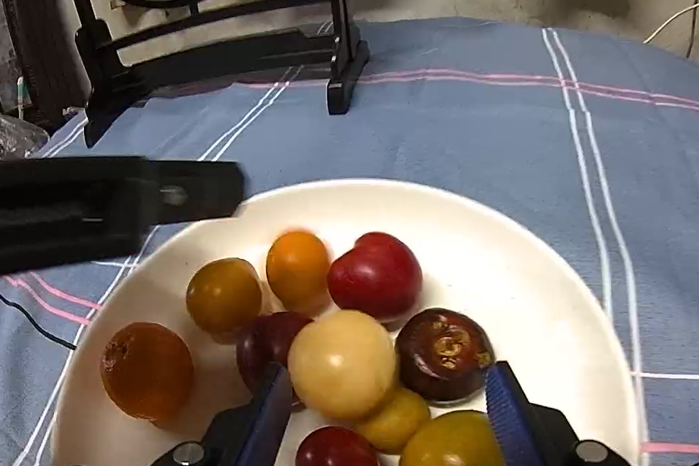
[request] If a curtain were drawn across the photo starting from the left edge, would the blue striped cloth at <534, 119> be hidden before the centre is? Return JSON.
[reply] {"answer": "no"}
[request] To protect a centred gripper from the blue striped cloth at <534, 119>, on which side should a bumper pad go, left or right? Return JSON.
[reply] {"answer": "right"}
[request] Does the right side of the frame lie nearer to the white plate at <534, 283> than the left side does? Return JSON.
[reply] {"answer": "yes"}
